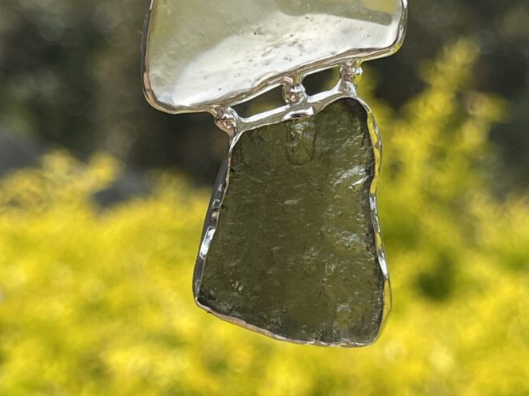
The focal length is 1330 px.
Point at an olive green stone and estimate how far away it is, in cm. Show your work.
Pixel: (301, 231)
Endpoints: (287, 339), (314, 114)
Apparent span = sqrt((314 - 287)**2 + (339 - 114)**2) = 227 px
Physical span ~ 2.5 cm
Depth = focal length * physical span / apparent span = 1330 * 2.5 / 227 = 14.6 cm
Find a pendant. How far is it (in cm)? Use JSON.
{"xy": [266, 33], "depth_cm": 14.3}
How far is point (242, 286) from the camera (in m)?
0.149
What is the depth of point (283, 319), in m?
0.149
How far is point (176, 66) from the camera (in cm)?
14.4
